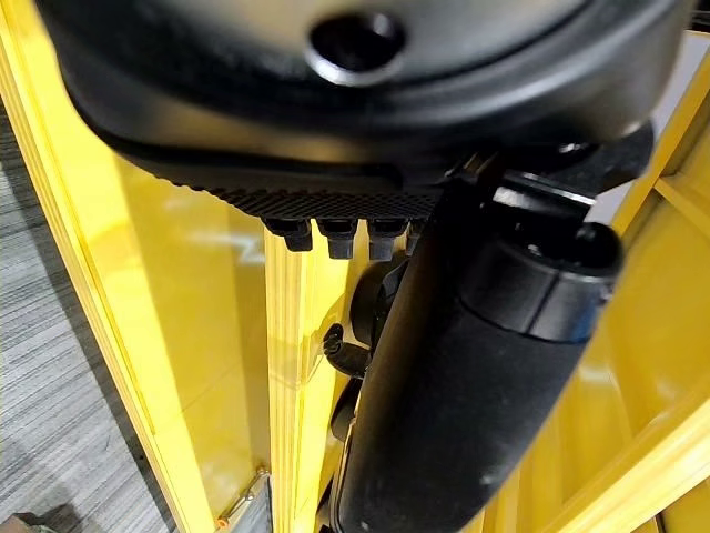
The surface at (525, 402) is how far from the camera? Reply in plain English. Answer: The depth is 0.06 metres.
What's the distance to the surface at (396, 398) from the camera position? Reply in plain English. Answer: Somewhere near 0.07 metres.
In this photo, does the surface at (200, 168) lie less than 0.11 metres from the point the shot was taken from? Answer: yes
Is the surface at (31, 98) nearer the camera than the surface at (253, 195) is? Answer: no
What's the camera depth reading for the surface at (456, 430)? Reply in plain English. Answer: It's 0.06 metres away.
For this image, determine the depth of the surface at (295, 392). Reply in plain English. Answer: 0.45 metres.
